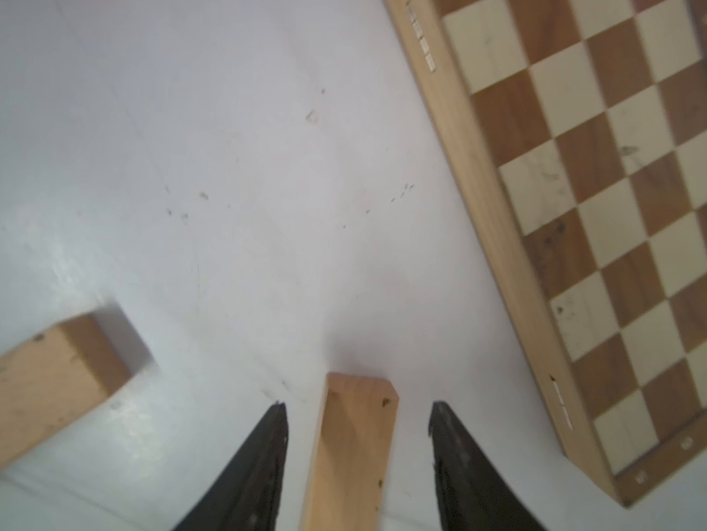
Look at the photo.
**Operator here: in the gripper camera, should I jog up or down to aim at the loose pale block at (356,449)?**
down

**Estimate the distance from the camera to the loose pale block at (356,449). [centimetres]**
10.8 cm

